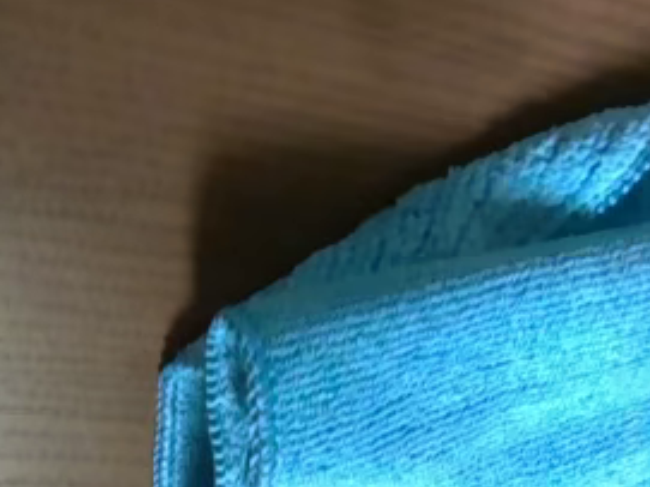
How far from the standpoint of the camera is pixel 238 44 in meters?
0.15

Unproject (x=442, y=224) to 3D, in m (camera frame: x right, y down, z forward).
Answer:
(0.023, -0.004, 0.173)

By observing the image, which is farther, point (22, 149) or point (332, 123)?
point (332, 123)

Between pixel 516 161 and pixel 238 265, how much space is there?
6.4 centimetres

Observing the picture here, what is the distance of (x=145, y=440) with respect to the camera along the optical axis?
0.556 ft

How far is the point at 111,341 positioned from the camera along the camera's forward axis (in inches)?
6.14

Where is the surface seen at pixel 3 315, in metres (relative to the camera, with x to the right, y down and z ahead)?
(-0.062, 0.014, 0.142)

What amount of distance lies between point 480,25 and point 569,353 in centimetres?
7.0

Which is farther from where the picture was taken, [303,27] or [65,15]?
[303,27]

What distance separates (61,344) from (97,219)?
27 millimetres

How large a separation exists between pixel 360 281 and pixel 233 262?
0.03 meters

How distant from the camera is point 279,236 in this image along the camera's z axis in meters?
0.17

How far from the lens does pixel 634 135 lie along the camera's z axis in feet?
0.60

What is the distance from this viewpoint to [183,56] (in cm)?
14.3

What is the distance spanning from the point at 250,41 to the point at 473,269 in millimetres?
61

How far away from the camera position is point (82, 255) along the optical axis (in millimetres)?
146

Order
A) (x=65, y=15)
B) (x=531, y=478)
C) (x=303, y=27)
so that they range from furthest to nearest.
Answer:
1. (x=531, y=478)
2. (x=303, y=27)
3. (x=65, y=15)

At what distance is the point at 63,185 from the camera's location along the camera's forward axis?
13.9 centimetres

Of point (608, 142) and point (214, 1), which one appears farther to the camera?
point (608, 142)

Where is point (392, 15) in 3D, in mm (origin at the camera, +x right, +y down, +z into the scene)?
(12, -45, 163)

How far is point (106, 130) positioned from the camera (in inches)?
5.52

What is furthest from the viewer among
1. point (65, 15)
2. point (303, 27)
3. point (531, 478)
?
point (531, 478)
